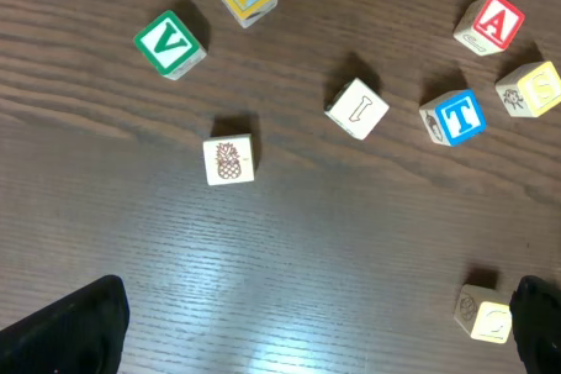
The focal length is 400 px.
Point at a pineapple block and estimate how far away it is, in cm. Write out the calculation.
Pixel: (227, 159)
Endpoints: (203, 162), (253, 157)
Size in the image = sqrt((253 - 203)**2 + (162 - 157)**2) = 50 px
Real size ~ 3.3 cm
Distance = focal length * real size / size in the image = 400 * 3.3 / 50 = 26.4 cm
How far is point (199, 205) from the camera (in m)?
0.292
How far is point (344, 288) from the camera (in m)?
0.313
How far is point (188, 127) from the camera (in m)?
0.285
